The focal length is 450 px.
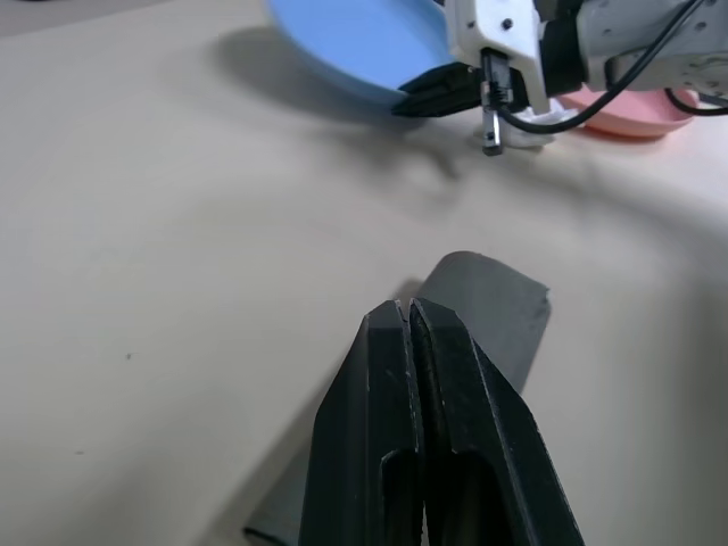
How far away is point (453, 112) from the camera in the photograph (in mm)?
335

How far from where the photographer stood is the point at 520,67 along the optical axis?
0.265 metres

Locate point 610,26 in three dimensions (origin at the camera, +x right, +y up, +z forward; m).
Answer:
(0.148, 0.149, 0.266)

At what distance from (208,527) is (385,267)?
14.8cm

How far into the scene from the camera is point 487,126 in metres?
0.279

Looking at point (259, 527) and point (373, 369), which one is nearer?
point (373, 369)

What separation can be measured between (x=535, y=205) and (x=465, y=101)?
0.294ft

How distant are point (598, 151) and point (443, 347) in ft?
1.268

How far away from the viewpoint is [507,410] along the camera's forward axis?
6.5 centimetres

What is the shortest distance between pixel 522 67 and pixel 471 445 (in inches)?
10.48

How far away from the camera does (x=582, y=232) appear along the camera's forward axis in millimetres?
299

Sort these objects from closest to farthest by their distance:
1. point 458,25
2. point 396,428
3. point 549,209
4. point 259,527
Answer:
point 396,428 < point 259,527 < point 458,25 < point 549,209

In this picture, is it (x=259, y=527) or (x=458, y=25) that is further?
(x=458, y=25)

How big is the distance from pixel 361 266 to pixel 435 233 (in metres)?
0.057

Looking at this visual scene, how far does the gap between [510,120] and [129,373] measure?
25.8 centimetres

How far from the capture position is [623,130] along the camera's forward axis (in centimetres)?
41.3

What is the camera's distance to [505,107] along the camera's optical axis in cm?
27.0

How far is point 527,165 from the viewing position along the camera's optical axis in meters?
0.349

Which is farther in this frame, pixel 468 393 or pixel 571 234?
pixel 571 234

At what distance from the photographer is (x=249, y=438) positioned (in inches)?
6.72

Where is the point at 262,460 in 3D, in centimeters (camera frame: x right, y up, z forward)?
(-3.8, -6.9, 16.6)

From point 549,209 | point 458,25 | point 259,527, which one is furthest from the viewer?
point 549,209

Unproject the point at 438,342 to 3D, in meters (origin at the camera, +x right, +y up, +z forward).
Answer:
(0.012, -0.011, 0.074)
